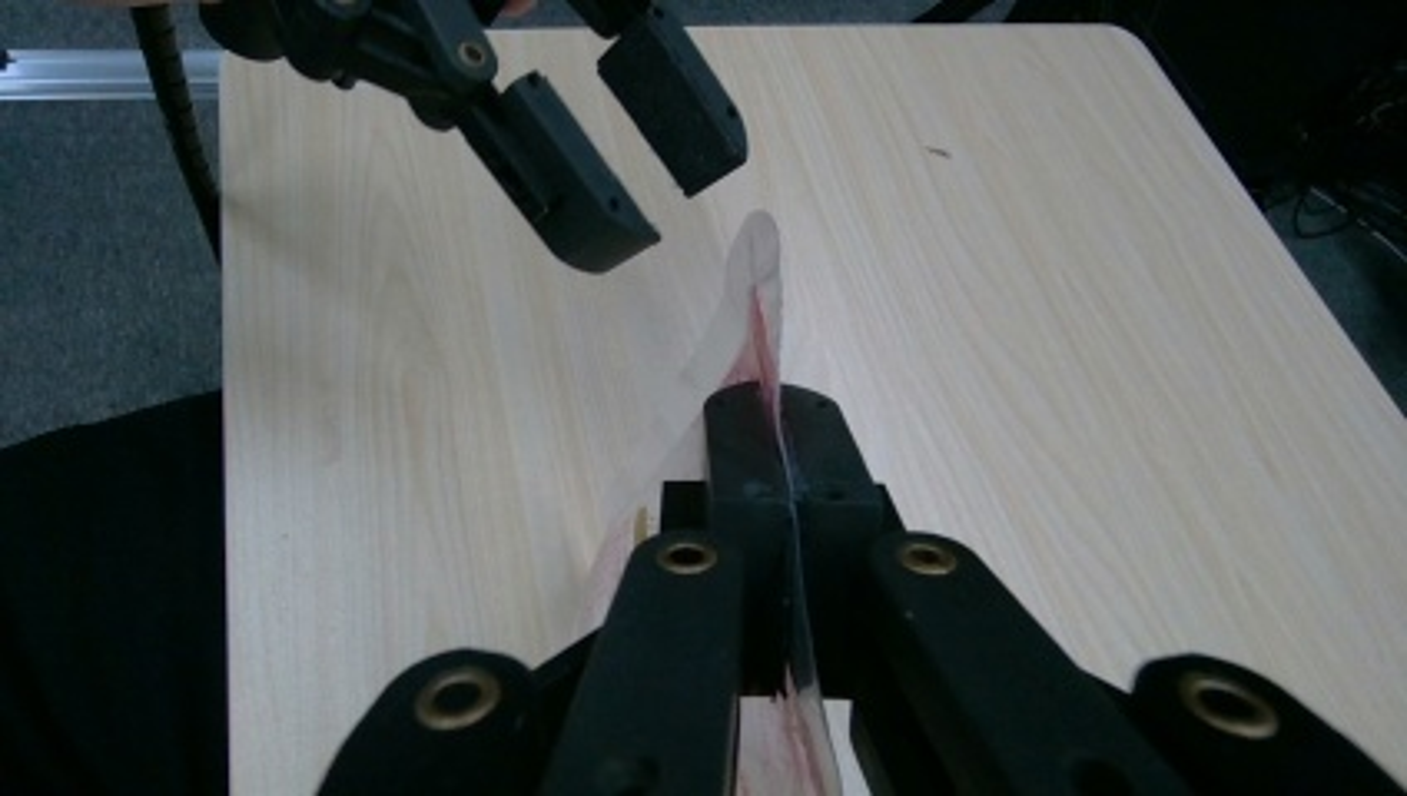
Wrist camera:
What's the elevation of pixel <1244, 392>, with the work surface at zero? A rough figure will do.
0 inches.
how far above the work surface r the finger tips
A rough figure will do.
7 inches.
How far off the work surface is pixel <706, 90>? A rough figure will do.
7 inches.
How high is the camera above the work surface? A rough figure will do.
11 inches.
